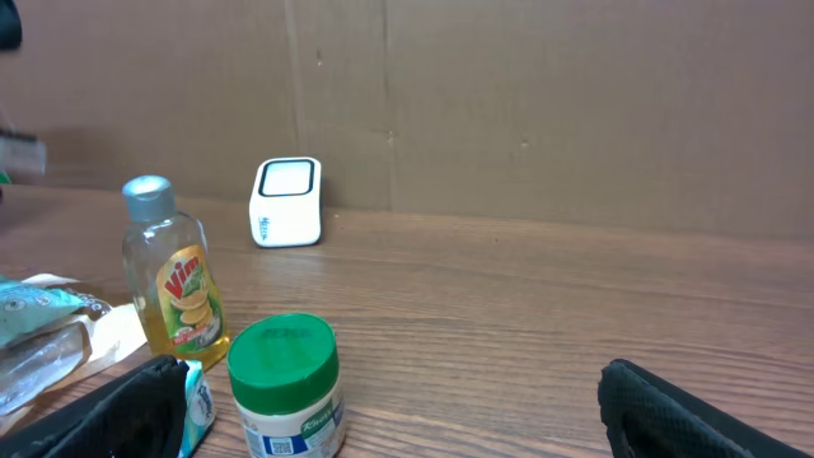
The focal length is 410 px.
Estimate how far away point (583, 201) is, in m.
0.583
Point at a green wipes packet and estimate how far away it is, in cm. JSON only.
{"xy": [199, 419], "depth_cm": 28.1}
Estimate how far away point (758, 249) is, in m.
0.518
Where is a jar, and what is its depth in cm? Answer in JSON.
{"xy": [284, 358], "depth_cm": 24.5}
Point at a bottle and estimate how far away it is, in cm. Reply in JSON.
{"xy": [176, 297], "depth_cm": 31.1}
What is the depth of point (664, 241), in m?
0.544
